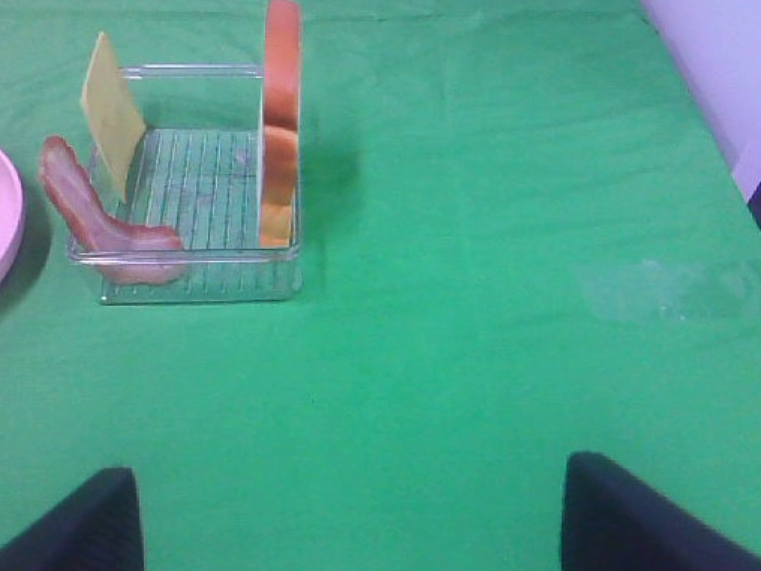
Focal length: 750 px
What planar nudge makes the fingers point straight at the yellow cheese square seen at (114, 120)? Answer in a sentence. Centering the claw on the yellow cheese square seen at (114, 120) means moving it 14cm to the left and 2cm up.
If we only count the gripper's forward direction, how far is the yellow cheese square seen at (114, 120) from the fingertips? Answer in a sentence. Looking down the gripper's axis, the fingertips are behind the yellow cheese square seen at (114, 120) by 42cm.
